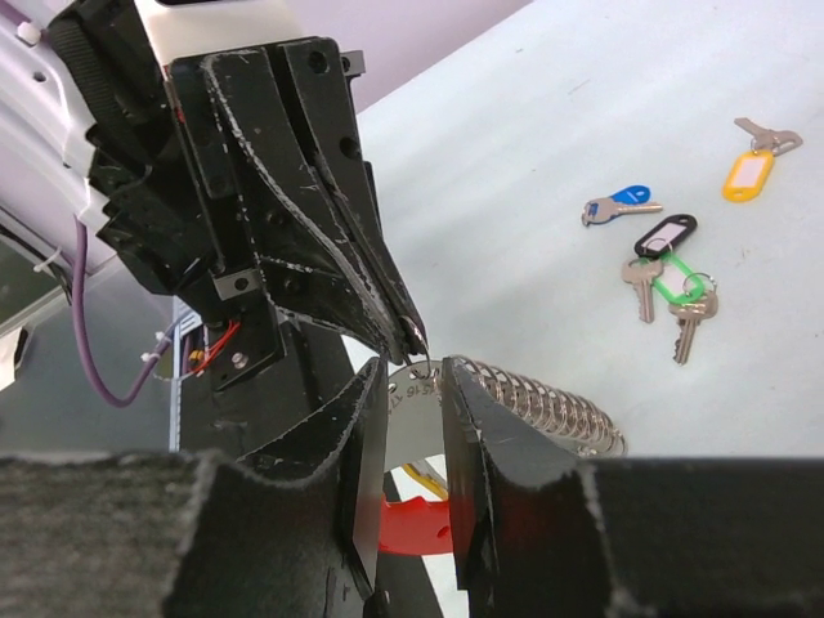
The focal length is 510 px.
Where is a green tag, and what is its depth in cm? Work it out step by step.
Location: (679, 283)
Endpoints: (664, 296), (689, 268)
Apparent size = sqrt((689 - 664)^2 + (296 - 268)^2) = 38 px
Actual size ≈ 2.4 cm
Depth = focal length * actual size / apparent size = 510 * 2.4 / 38 = 32.2 cm
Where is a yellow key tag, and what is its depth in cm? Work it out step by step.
Location: (751, 170)
Endpoints: (734, 167), (764, 182)
Apparent size = sqrt((764 - 734)^2 + (182 - 167)^2) = 34 px
Actual size ≈ 2.2 cm
Depth = focal length * actual size / apparent size = 510 * 2.2 / 34 = 33.0 cm
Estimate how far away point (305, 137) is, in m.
0.187
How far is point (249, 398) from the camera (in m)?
0.407
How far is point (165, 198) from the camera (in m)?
0.292
